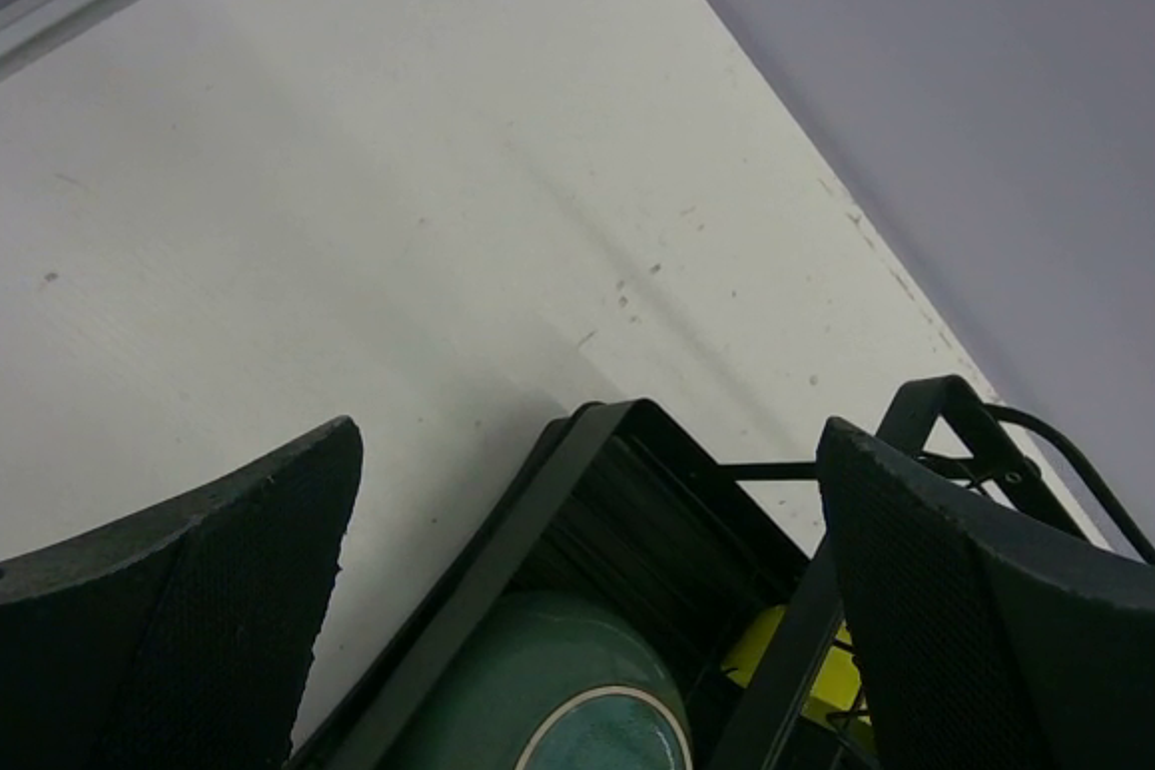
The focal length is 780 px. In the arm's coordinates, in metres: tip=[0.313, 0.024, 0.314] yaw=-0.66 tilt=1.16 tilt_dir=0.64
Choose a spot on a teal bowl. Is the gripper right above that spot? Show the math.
Teal bowl: pixel (571, 721)
Where the gripper would land: (292, 510)
Offset right in the image ≈ 0.095 m
Offset up in the image ≈ -0.087 m
Image right, in the arm's axes = (cos(yaw), sin(yaw)) = (cos(-0.66), sin(-0.66)) = (0.790, -0.613)
Image up, in the arm's axes = (-sin(yaw), cos(yaw)) = (0.613, 0.790)
Move = offset right × image right + offset up × image up = 0.095 × (0.790, -0.613) + (-0.087) × (0.613, 0.790) = (0.022, -0.127) m
Target = tip + move = (0.313, 0.024) + (0.022, -0.127) = (0.335, -0.103) m
Distance to move = √(0.022² + (-0.127)²) = 0.129 m
Lined up (within 0.02 m)? 0.129 ≥ 0.02, so no
